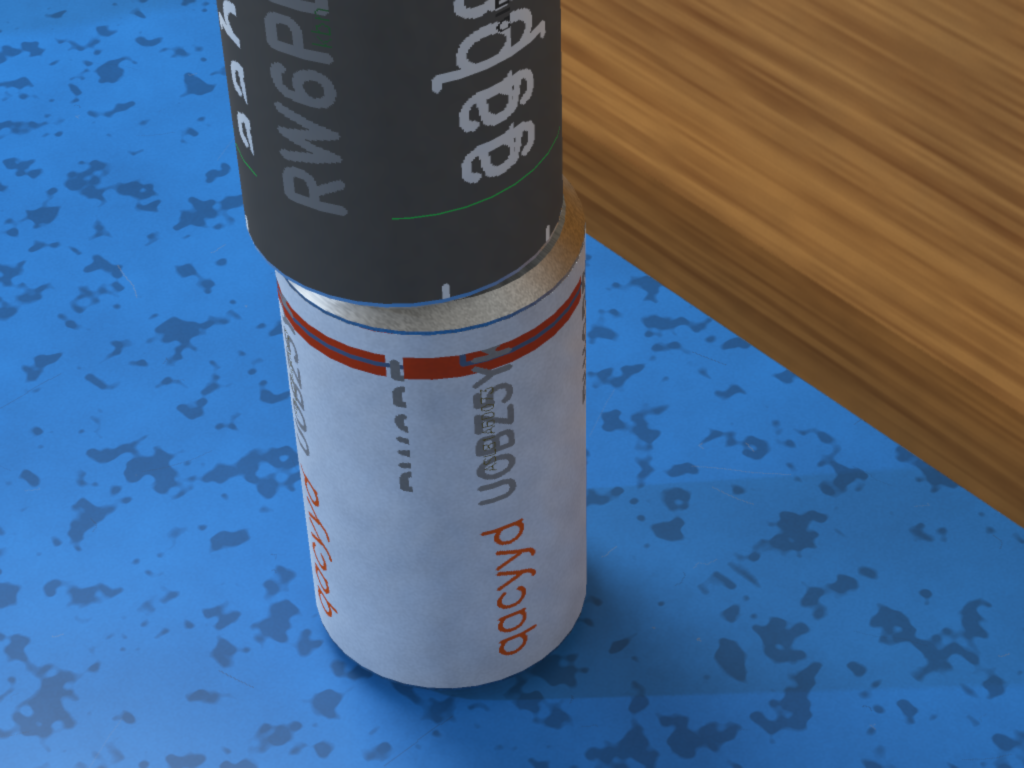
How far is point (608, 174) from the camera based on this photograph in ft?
2.481

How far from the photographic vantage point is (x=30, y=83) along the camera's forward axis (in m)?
0.735

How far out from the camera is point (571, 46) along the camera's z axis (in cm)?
73.7

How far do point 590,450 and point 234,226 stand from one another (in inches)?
5.40

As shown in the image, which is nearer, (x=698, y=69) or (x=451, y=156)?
(x=451, y=156)

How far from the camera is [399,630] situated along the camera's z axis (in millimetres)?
540

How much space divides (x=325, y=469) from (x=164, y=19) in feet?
0.939

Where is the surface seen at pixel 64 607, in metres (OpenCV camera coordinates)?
(-0.110, 0.055, 0.579)

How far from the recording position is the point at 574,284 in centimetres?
49.2

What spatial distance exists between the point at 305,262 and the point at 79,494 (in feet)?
0.544

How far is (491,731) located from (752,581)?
3.07 inches

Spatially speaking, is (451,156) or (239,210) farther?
(239,210)

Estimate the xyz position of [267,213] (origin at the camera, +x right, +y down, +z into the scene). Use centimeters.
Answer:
(-4.8, -3.4, 46.6)

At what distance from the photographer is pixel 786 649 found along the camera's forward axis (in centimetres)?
56.4

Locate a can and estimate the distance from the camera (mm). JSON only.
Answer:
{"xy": [447, 469], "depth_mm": 501}

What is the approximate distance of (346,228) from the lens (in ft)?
1.490

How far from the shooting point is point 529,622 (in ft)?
1.788

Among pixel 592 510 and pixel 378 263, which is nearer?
pixel 378 263
